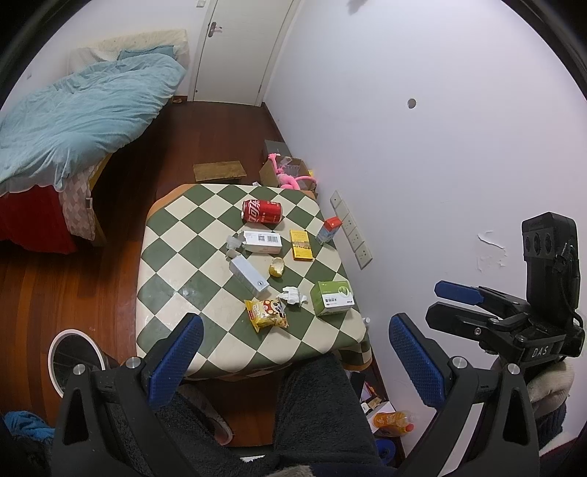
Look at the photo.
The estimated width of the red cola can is 2.8 in.
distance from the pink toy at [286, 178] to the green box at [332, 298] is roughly 36.1 in
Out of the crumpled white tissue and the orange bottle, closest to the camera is the crumpled white tissue.
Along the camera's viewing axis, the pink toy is 49.9 in out.
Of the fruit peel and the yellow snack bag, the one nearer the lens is the yellow snack bag.
